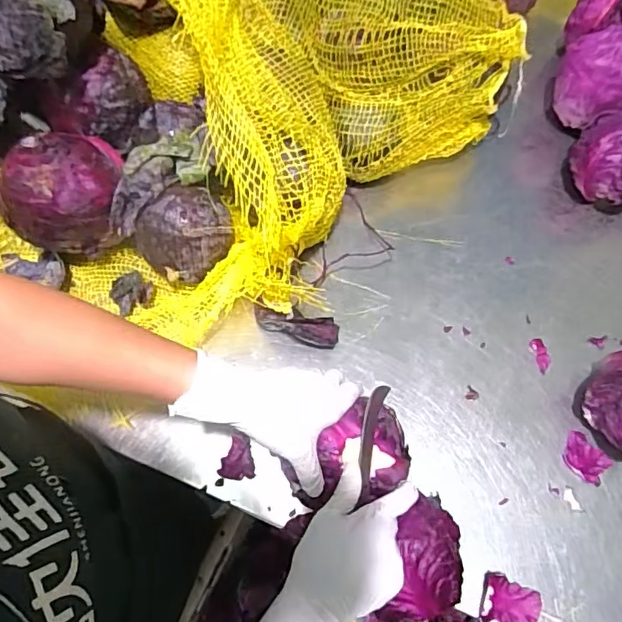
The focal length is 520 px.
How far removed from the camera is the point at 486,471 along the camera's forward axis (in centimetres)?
53.0

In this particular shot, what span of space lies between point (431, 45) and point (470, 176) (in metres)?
0.166

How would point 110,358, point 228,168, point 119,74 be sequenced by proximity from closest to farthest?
1. point 110,358
2. point 228,168
3. point 119,74

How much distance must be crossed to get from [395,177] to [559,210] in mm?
213

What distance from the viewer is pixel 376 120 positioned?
0.615 meters

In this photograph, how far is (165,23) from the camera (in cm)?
62.6

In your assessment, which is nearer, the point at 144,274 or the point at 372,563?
the point at 372,563

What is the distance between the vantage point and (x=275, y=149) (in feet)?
1.675

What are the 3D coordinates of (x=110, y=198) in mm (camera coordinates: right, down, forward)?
(-205, -113, 542)

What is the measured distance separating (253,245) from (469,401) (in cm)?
29.1

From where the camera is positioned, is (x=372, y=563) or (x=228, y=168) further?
(x=228, y=168)

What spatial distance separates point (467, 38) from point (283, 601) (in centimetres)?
59.3

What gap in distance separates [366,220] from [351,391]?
0.273 meters

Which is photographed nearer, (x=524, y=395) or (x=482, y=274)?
(x=524, y=395)

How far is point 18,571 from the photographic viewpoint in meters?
0.258

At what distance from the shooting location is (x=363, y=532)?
38.6cm

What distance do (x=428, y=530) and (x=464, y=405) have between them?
14.1cm

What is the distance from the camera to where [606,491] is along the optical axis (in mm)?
522

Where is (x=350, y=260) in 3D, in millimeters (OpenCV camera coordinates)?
(47, -58, 627)

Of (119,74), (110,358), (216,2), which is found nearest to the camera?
(110,358)

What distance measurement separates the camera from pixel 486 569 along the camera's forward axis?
0.488 meters

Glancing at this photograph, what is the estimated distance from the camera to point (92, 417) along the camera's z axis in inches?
21.31

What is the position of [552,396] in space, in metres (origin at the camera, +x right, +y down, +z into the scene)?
(0.268, 0.096, 0.568)
